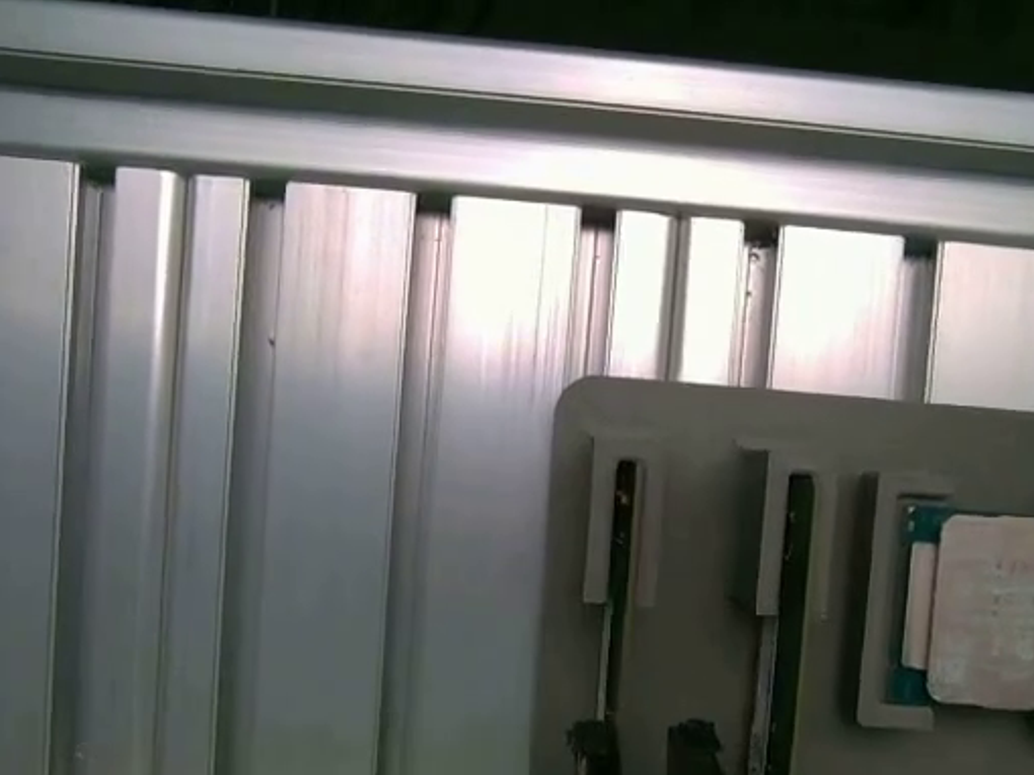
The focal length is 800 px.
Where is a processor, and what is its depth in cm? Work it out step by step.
Position in the image: (1014, 613)
Opposite edges: (1001, 706), (1014, 515)
Size in pixels = √((1014 - 1001)² + (706 - 515)²) = 191 px
Physical size ≈ 4.3 cm
Distance from the camera = focal length × physical size / size in pixels = 800 × 4.3 / 191 = 18.0 cm
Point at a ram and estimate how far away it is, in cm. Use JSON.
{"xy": [605, 609], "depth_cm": 18.7}
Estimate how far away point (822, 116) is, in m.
0.192
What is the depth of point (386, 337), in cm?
19.3
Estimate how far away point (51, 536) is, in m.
0.192
